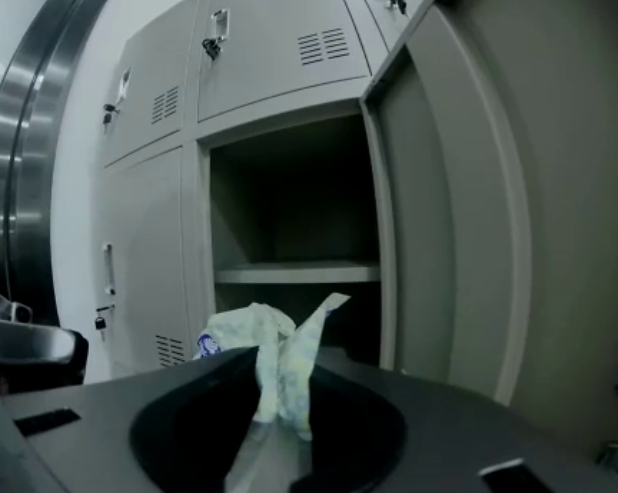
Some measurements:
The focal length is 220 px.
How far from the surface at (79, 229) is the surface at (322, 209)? 66.3 centimetres
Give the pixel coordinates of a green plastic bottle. not in this picture
